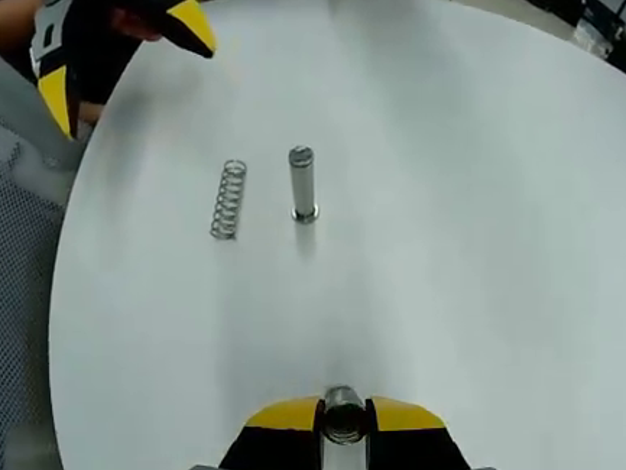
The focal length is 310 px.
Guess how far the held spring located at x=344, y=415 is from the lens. around 0.108m
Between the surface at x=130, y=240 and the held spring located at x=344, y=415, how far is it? around 0.173m
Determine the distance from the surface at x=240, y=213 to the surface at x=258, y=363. around 0.092m
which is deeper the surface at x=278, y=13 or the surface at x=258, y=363 the surface at x=278, y=13
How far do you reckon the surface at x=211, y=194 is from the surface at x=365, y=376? around 0.148m
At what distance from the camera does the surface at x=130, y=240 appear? around 0.184m
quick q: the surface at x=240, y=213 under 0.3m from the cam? yes
